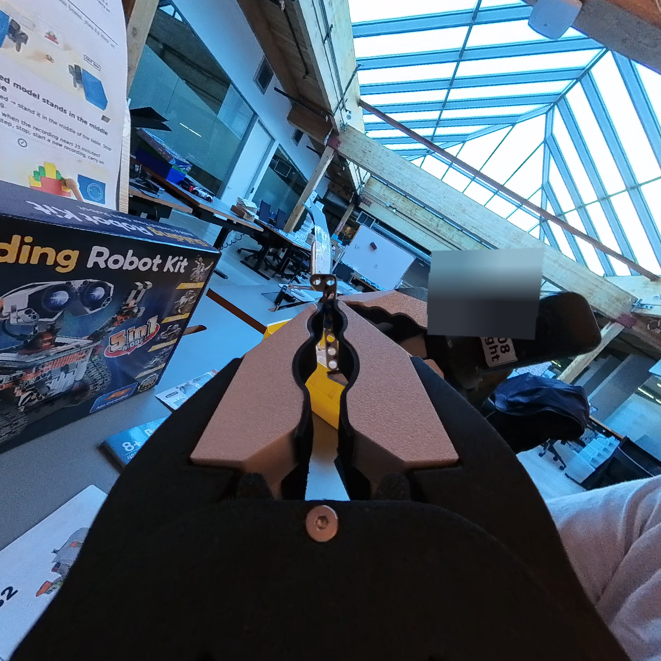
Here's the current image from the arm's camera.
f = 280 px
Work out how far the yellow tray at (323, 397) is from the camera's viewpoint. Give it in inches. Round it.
Roughly 22 inches.
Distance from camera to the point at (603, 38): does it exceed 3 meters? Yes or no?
No.
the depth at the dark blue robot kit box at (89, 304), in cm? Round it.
Approximately 23 centimeters.
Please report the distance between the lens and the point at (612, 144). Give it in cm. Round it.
About 449 centimeters from the camera.
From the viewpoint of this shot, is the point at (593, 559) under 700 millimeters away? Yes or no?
Yes.
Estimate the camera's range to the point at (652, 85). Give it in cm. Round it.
About 350 centimeters from the camera.
